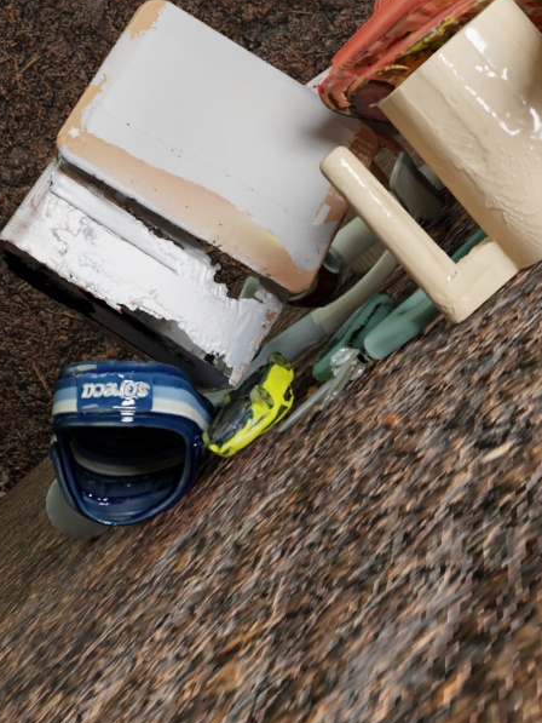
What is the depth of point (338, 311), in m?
0.798
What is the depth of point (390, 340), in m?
0.620
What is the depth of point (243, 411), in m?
0.671
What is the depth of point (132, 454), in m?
0.695
